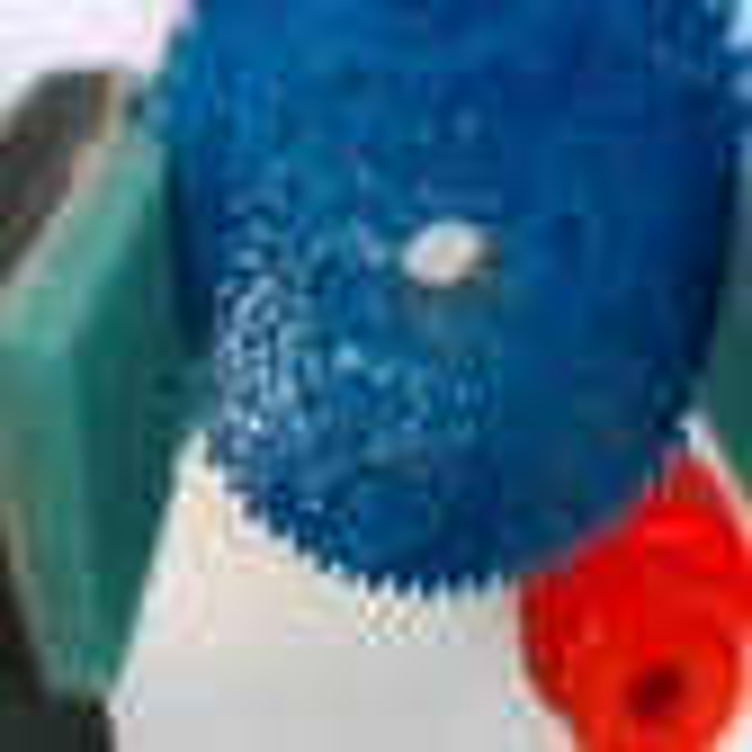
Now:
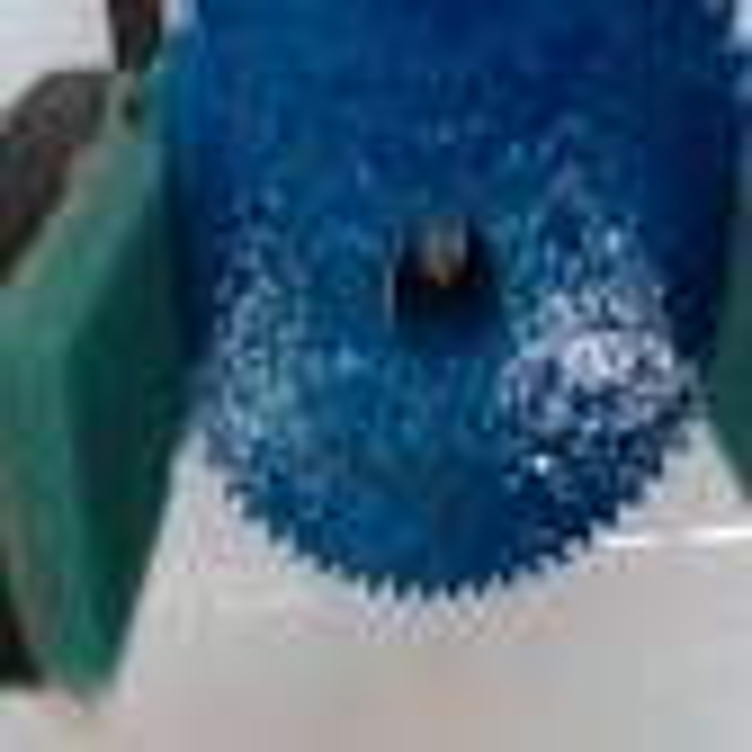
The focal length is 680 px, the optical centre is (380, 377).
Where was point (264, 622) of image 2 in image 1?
out of view
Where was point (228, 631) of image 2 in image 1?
out of view
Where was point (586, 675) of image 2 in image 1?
out of view
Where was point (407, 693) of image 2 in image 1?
out of view
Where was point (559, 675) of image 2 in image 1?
out of view
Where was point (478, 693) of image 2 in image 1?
out of view
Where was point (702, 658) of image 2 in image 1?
out of view
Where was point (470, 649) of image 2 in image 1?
out of view
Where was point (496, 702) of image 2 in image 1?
out of view
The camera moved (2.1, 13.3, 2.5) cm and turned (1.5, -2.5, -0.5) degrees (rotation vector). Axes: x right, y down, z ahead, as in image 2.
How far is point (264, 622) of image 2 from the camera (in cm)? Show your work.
Same point in image 1: out of view, so can't triangulate
Depth by eye ≈ 37.0 cm
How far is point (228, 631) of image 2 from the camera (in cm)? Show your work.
Same point in image 1: out of view, so can't triangulate
Depth by eye ≈ 37.2 cm
